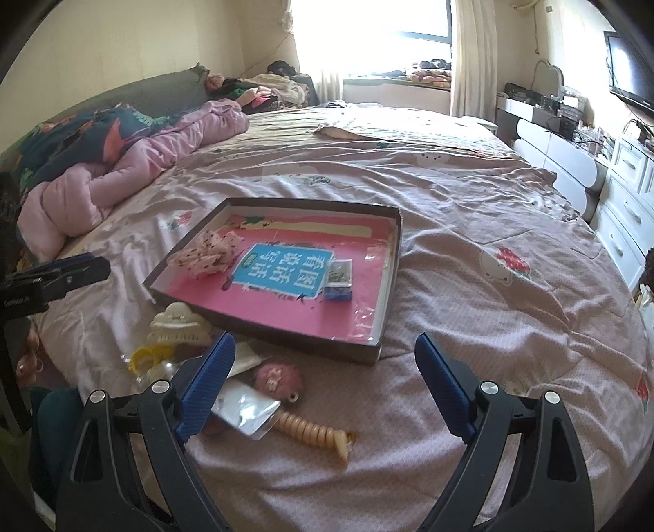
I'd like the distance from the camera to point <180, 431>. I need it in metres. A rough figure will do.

0.05 m

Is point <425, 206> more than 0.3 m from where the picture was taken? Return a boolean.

true

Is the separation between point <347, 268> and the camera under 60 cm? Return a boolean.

true

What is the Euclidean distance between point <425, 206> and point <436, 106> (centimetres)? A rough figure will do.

258 cm

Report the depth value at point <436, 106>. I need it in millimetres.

2107 mm

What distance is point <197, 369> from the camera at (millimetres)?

79 mm

